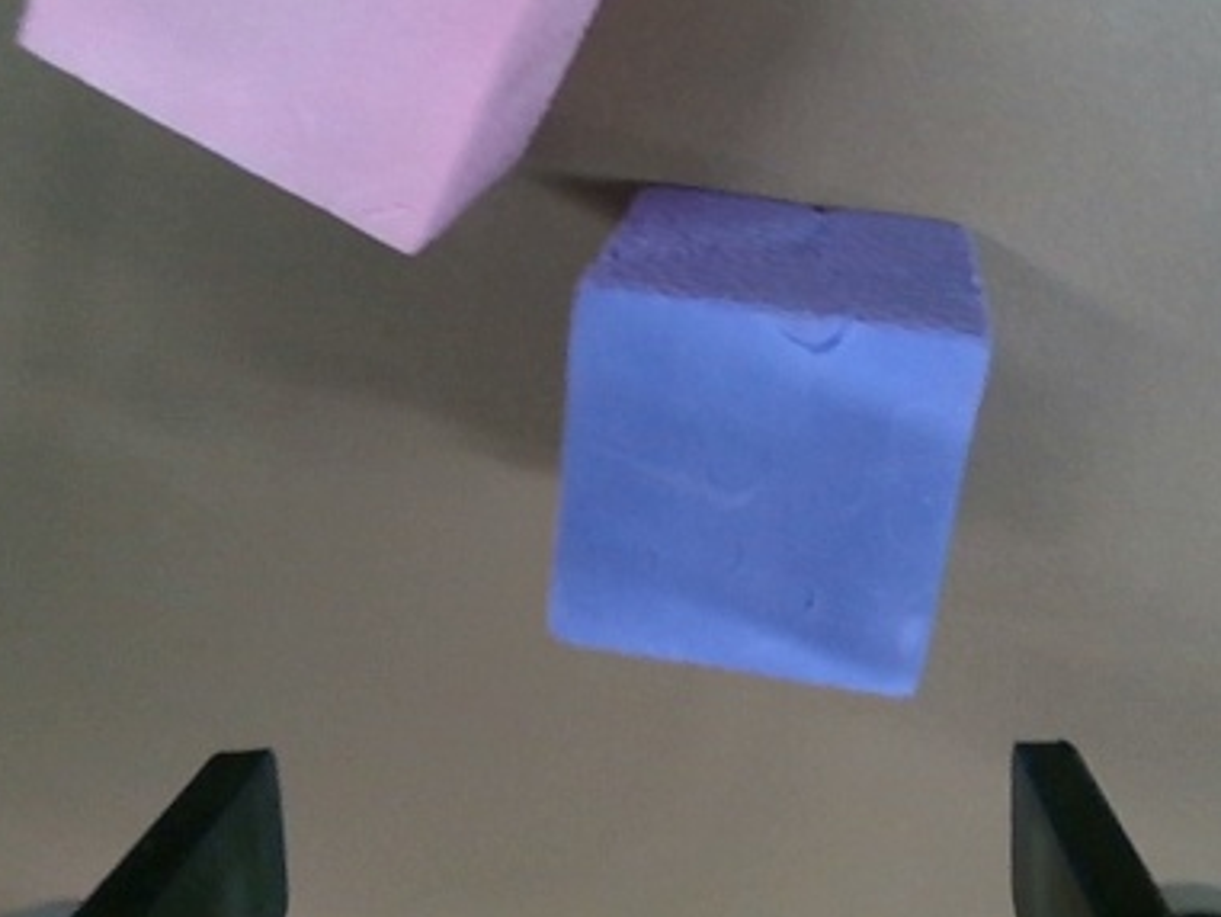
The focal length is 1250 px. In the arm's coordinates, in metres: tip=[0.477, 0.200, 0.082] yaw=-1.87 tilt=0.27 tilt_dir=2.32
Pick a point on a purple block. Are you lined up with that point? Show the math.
Purple block: pixel (777, 440)
Spot straight below the gripper: (678, 657)
Offset right in the picture ≈ 0.015 m
Offset up in the picture ≈ 0.037 m
Picture right, in the arm's axes = (cos(yaw), sin(yaw)) = (cos(-1.87), sin(-1.87)) = (-0.295, -0.956)
Picture up, in the arm's axes = (-sin(yaw), cos(yaw)) = (0.956, -0.295)
Move = offset right · picture right + offset up · picture up = 0.015 · (-0.295, -0.956) + 0.037 · (0.956, -0.295) = (0.031, -0.025) m
Target = tip + move = (0.477, 0.200) + (0.031, -0.025) = (0.508, 0.175) m
Distance to move = √(0.031² + (-0.025)²) = 0.040 m
Lined up (within 0.02 m)? 0.040 ≥ 0.02, so no
